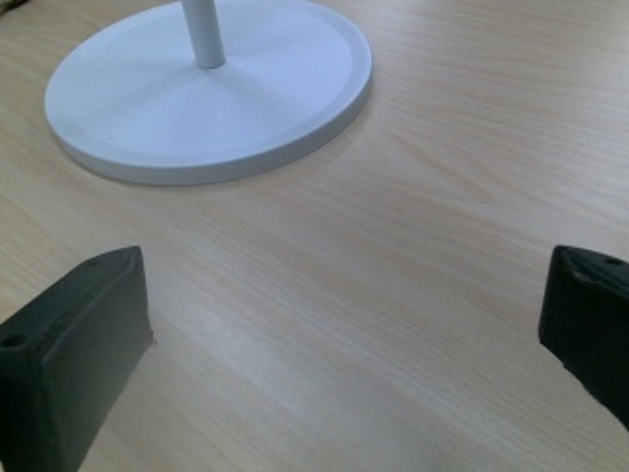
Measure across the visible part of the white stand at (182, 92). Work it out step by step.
True size: about 19.7 cm
Opposite edges: (48, 92), (368, 92)
Apparent size = 368 - 48 = 320 px
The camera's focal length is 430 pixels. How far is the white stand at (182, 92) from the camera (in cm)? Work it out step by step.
Distance = focal length * true size / apparent size = 430 * 19.7 / 320 = 26.5 cm
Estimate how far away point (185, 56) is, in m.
0.284
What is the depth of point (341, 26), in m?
0.296
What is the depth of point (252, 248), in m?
0.188
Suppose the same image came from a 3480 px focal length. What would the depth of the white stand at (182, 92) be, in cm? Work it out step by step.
Distance = focal length * true size / apparent size = 3480 * 19.7 / 320 = 214.2 cm
